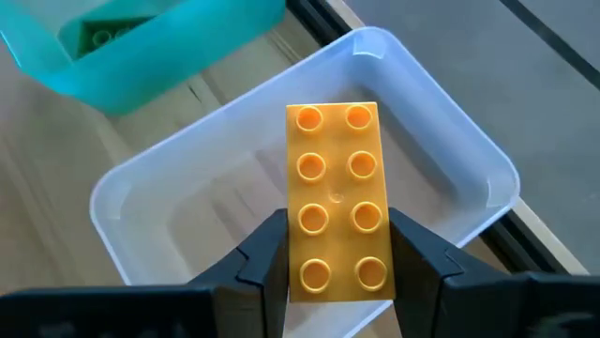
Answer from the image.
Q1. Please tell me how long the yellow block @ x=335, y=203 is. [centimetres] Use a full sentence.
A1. The true length of the yellow block @ x=335, y=203, not its pixel size, is 6.2 cm.

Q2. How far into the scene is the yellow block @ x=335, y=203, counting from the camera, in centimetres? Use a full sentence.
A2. The yellow block @ x=335, y=203 lies at roughly 9.2 cm from the camera.

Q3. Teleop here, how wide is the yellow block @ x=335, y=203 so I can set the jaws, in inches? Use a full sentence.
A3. The estimated width of the yellow block @ x=335, y=203 is 1.2 in.

